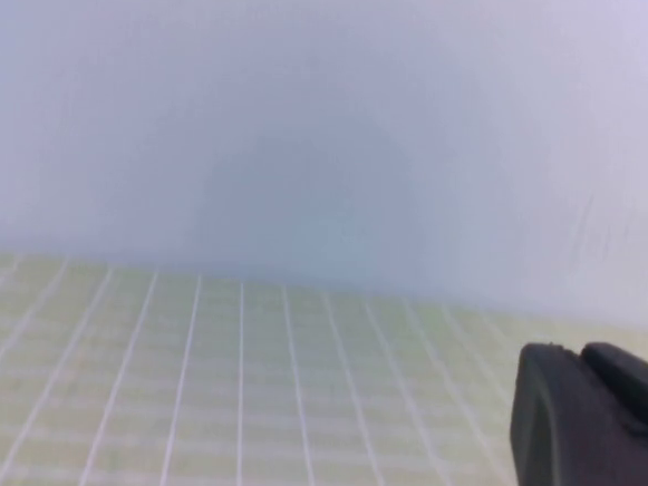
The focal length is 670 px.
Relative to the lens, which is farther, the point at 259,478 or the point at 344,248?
the point at 344,248

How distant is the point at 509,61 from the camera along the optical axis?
69.0 cm

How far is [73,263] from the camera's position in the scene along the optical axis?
72.7 cm

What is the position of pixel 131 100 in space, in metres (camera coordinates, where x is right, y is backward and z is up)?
(-0.190, -0.668, 0.140)

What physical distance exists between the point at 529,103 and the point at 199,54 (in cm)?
34.0

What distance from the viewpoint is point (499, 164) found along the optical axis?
0.73 metres

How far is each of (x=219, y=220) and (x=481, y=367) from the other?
1.016ft

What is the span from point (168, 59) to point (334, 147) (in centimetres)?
18.5

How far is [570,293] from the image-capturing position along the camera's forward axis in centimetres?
79.4

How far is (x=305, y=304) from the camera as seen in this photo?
731 mm

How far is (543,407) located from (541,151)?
684mm

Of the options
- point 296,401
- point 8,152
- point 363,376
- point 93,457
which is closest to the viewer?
point 93,457

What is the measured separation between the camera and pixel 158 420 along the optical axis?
1.582 ft

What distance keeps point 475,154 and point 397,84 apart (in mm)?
115

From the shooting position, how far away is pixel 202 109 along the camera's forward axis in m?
0.68

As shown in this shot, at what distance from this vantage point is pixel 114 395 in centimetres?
50.3

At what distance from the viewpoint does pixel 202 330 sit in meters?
0.63

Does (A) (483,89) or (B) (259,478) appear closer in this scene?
(B) (259,478)

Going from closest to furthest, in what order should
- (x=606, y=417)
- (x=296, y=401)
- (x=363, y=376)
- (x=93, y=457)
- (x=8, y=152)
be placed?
(x=606, y=417)
(x=93, y=457)
(x=296, y=401)
(x=363, y=376)
(x=8, y=152)

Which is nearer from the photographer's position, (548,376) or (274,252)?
(548,376)

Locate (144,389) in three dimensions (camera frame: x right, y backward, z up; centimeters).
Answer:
(-13.9, -51.8, -11.3)

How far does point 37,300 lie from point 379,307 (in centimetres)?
35.6

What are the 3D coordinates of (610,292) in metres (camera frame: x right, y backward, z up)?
(0.335, -0.799, -0.058)
